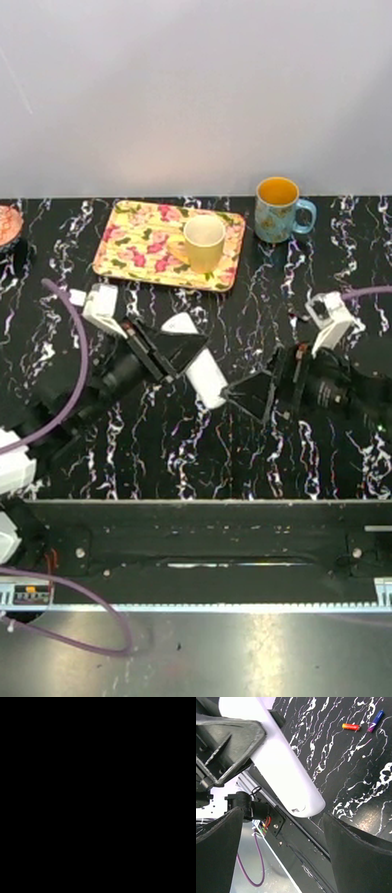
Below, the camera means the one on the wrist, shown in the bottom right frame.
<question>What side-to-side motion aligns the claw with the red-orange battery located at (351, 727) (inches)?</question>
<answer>Right by 6.3 inches</answer>
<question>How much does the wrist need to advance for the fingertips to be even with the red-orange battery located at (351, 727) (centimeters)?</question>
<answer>~27.9 centimeters</answer>
